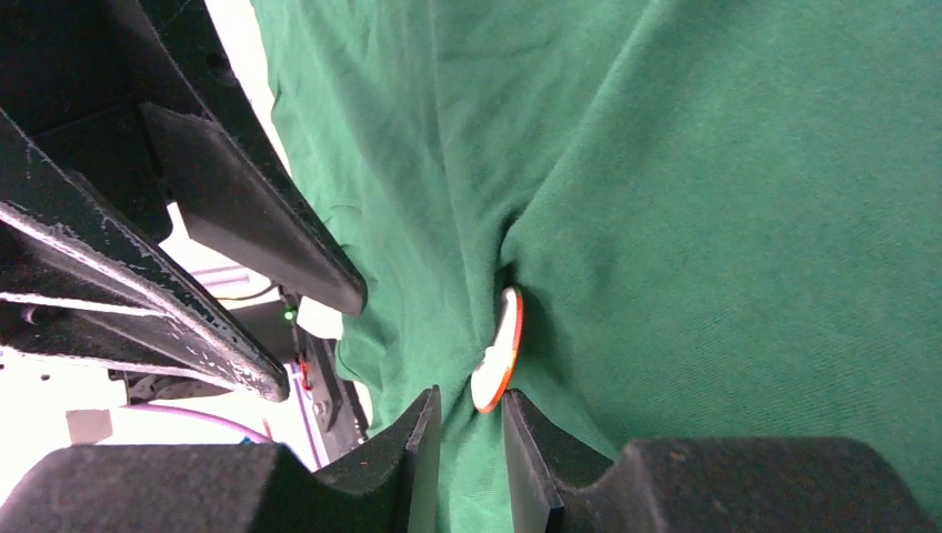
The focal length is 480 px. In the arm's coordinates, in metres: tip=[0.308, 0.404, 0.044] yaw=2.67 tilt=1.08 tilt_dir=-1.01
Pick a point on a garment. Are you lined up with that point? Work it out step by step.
Garment: at (659, 160)
Spot straight below the gripper: (529, 373)
Offset right in the image ≈ 0.041 m
Offset up in the image ≈ 0.069 m
Image right, in the arm's axes = (cos(yaw), sin(yaw)) = (cos(2.67), sin(2.67)) = (-0.891, 0.454)
Image up, in the arm's axes = (-sin(yaw), cos(yaw)) = (-0.454, -0.891)
Move = offset right × image right + offset up × image up = 0.041 × (-0.891, 0.454) + 0.069 × (-0.454, -0.891) = (-0.068, -0.043) m
New position = tip + move = (0.308, 0.404) + (-0.068, -0.043) = (0.240, 0.361) m
Distance to move = √((-0.068)² + (-0.043)²) = 0.080 m
Lined up (within 0.02 m)? 0.080 ≥ 0.02, so no
